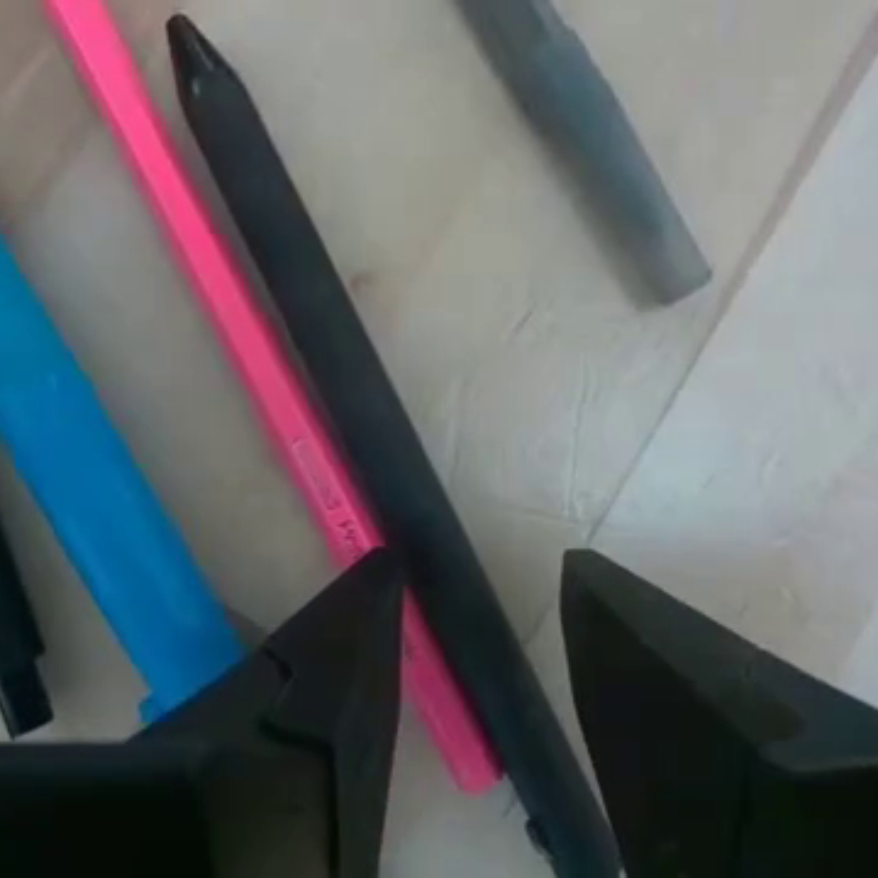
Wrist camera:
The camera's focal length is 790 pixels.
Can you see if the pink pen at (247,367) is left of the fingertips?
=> yep
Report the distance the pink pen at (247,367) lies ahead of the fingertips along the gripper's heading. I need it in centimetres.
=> 1.4 cm
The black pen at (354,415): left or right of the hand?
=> left
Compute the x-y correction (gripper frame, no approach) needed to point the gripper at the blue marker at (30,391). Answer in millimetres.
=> 62 mm to the left; 25 mm up
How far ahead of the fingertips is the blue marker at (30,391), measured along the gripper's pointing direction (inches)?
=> 0.3 in
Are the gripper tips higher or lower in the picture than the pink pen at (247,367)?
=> lower
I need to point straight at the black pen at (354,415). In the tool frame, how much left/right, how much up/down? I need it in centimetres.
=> 1.8 cm to the left; 2.0 cm up
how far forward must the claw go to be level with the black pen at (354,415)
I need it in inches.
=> 0.4 in
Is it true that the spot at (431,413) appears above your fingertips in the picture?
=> yep
